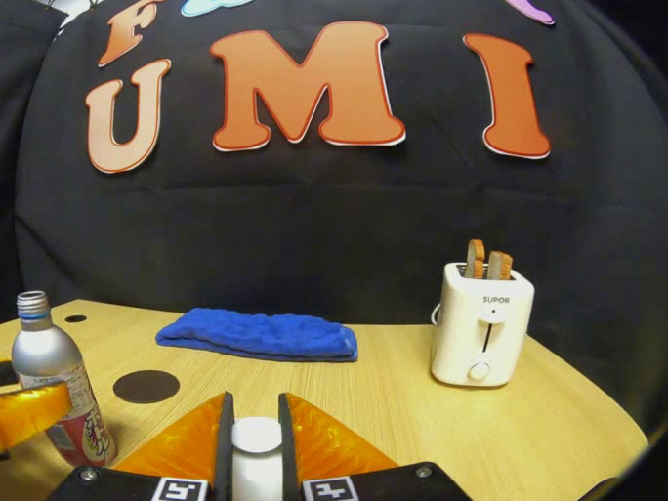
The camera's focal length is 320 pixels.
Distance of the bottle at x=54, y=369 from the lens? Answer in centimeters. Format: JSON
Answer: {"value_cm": 13.8}
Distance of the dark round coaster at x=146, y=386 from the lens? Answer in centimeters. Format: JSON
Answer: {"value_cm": 34.1}
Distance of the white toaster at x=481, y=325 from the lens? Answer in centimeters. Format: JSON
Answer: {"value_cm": 35.3}
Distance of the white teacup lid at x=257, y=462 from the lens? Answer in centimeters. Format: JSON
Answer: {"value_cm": 9.0}
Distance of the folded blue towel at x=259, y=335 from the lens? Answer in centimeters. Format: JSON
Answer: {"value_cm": 51.2}
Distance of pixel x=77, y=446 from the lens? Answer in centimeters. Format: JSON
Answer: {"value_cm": 14.3}
